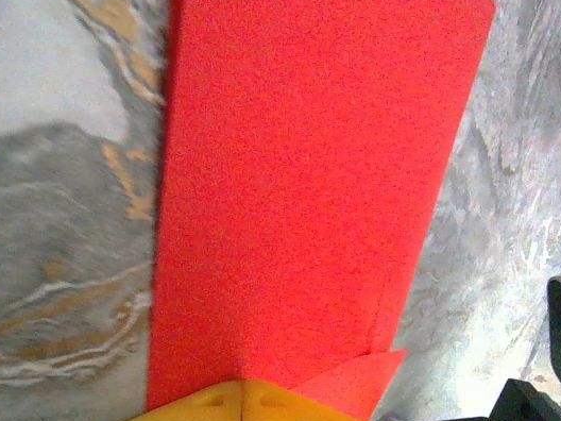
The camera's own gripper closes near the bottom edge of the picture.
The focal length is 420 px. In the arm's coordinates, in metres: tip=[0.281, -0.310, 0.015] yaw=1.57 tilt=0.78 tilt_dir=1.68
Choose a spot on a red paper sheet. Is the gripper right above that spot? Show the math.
Red paper sheet: at (318, 103)
Going straight down, the gripper lands at: (234, 401)
Offset right in the picture ≈ 0.021 m
Offset up in the picture ≈ 0.063 m
Picture right, in the arm's axes = (cos(yaw), sin(yaw)) = (cos(1.57), sin(1.57)) = (0.001, 1.000)
Picture up, in the arm's axes = (-sin(yaw), cos(yaw)) = (-1.000, 0.001)
Move = offset right · picture right + offset up · picture up = 0.021 · (0.001, 1.000) + 0.063 · (-1.000, 0.001) = (-0.063, 0.021) m
Goal = tip + move = (0.281, -0.310) + (-0.063, 0.021) = (0.218, -0.289) m
Distance to move = √((-0.063)² + 0.021²) = 0.066 m
Lined up (within 0.02 m)? 0.066 ≥ 0.02, so no
